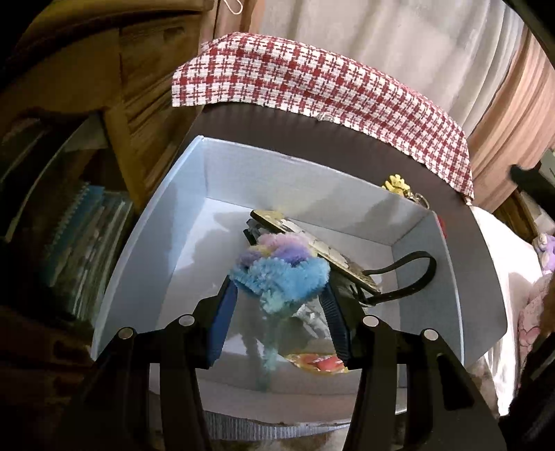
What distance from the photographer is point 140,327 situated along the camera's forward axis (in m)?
0.105

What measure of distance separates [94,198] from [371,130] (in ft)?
1.756

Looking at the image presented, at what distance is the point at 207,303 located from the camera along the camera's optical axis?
0.098 meters

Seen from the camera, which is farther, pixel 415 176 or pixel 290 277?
pixel 415 176

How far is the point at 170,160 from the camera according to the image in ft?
1.594

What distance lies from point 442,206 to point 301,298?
1.231 ft

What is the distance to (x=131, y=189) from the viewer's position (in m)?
0.349

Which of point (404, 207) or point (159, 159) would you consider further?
point (159, 159)

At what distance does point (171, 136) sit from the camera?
453mm

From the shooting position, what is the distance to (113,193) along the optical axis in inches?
12.17

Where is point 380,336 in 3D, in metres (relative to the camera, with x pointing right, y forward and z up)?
(0.041, 0.069, -0.043)

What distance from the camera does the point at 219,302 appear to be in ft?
0.325

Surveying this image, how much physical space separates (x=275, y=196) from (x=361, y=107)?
0.965 ft

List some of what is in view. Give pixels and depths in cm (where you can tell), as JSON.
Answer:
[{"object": "ring", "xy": [424, 201]}, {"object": "black strap", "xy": [430, 274], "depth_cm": 14.6}, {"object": "pale blue box", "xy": [145, 236], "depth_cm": 10.4}]

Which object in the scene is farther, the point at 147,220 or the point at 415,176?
the point at 415,176

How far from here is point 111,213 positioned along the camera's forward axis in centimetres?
30.4

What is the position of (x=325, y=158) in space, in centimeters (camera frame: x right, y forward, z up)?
(7.1, 29.1, 9.8)

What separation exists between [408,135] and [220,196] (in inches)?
16.46
